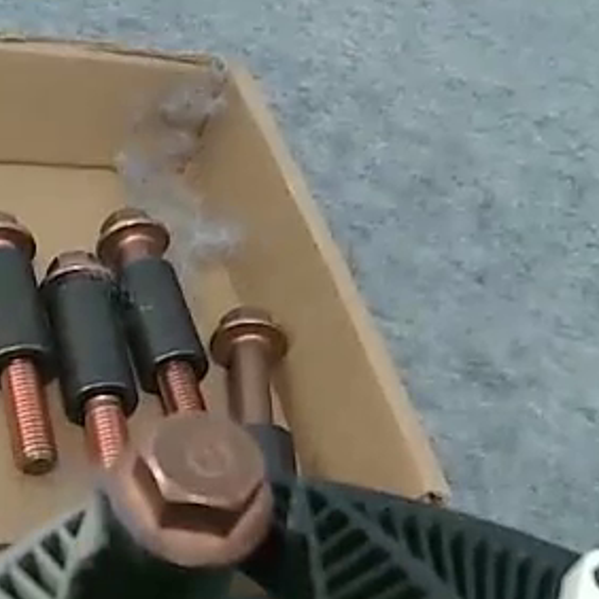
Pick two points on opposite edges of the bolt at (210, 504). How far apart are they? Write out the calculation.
Actual size ≈ 1.8 cm
Endpoints: (144, 438), (254, 548)
Apparent size = sqrt((254 - 144)^2 + (548 - 438)^2) = 156 px
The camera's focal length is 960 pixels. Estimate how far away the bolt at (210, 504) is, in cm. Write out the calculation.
Depth = focal length * actual size / apparent size = 960 * 1.8 / 156 = 11.1 cm
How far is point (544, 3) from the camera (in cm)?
52.5
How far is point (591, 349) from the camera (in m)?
0.323
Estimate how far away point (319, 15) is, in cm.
43.2
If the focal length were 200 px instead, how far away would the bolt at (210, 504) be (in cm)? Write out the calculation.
Depth = focal length * actual size / apparent size = 200 * 1.8 / 156 = 2.3 cm
